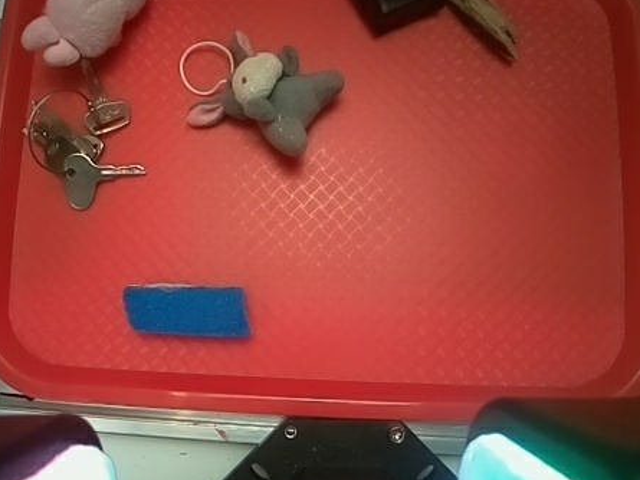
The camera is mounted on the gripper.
farther item, the spot at (128, 245) vs the spot at (617, 12) = the spot at (617, 12)
the spot at (412, 118) depth = 30.5 cm
farther from camera (the spot at (620, 105) vs the spot at (202, 462)) = the spot at (620, 105)
the silver keys @ (71, 151) to the spot at (617, 12) dist = 36.7 cm
